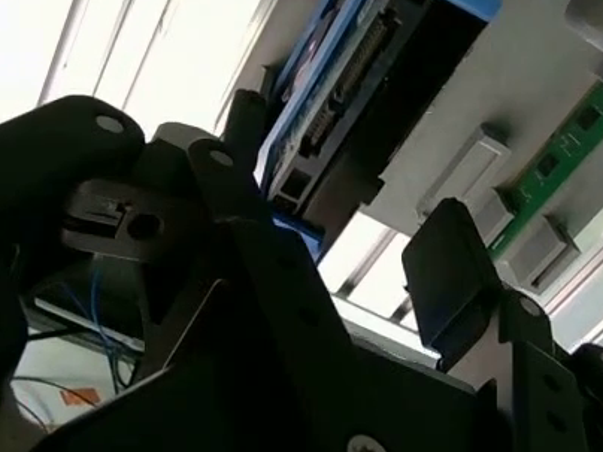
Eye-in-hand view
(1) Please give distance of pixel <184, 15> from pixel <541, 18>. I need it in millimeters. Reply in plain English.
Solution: Pixel <541, 18> lies at a distance from pixel <184, 15> of about 168 mm.
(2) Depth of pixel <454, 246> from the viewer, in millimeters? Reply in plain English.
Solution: The range from the camera to pixel <454, 246> is 140 mm.
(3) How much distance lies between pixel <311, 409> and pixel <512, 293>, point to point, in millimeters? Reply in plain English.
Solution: Pixel <311, 409> and pixel <512, 293> are 70 mm apart.
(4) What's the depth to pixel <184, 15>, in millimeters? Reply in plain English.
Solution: In this image, the depth of pixel <184, 15> is roughly 281 mm.
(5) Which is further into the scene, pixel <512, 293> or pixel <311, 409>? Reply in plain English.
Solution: Of pixel <512, 293> and pixel <311, 409>, the camera is farther from pixel <512, 293>.
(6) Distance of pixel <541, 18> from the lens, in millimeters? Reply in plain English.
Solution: The range from the camera to pixel <541, 18> is 270 mm.
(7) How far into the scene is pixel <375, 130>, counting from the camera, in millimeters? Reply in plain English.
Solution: From the lens, pixel <375, 130> is about 144 mm away.
